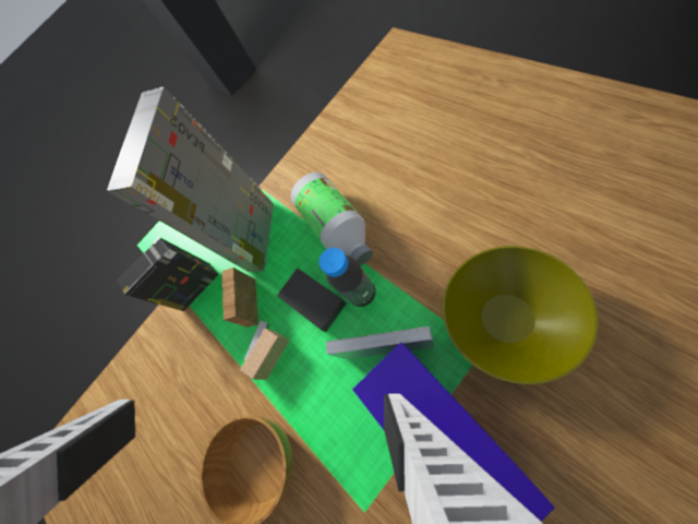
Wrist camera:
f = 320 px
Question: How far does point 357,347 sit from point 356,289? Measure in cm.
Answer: 7.0 centimeters

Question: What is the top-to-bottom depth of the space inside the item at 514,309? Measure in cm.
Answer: 4.8 centimeters

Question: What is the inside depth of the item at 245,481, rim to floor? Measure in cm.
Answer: 4.2 centimeters

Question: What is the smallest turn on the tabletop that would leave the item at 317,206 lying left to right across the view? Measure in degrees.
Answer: 55 deg

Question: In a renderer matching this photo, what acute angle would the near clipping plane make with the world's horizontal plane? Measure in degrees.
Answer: 27 deg

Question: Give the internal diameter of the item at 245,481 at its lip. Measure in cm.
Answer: 11.1 centimeters

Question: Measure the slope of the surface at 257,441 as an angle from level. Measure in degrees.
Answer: 0 deg

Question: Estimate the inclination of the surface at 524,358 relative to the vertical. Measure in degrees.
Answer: 45 deg

